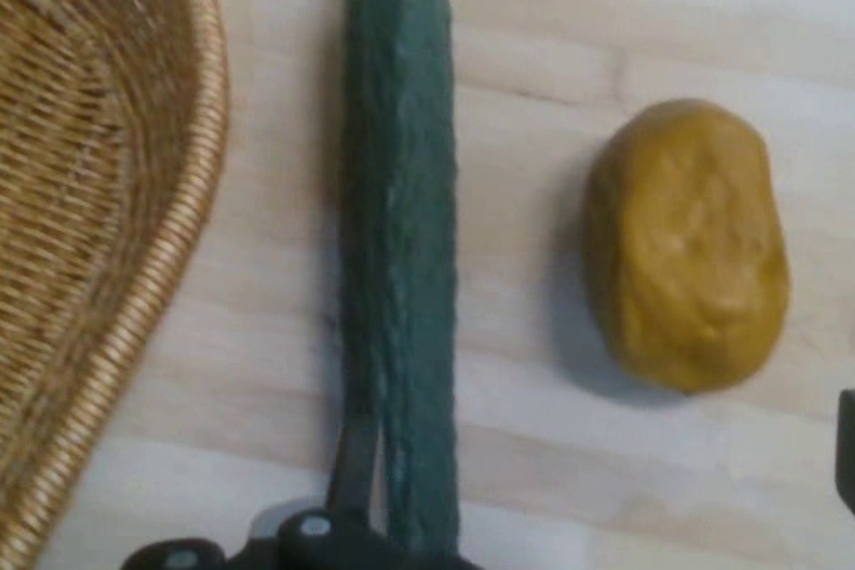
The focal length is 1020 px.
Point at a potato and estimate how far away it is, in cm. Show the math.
Location: (687, 245)
Opposite edges: (658, 104), (706, 392)
Size in the image = √((706 - 658)² + (392 - 104)²) = 292 px
True size ≈ 9.2 cm
Depth = focal length × true size / size in the image = 1020 × 9.2 / 292 = 32.1 cm
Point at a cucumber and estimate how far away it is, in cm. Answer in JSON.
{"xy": [397, 197], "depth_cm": 32.2}
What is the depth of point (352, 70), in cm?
33.9
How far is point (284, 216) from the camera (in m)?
0.352
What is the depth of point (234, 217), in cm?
35.2
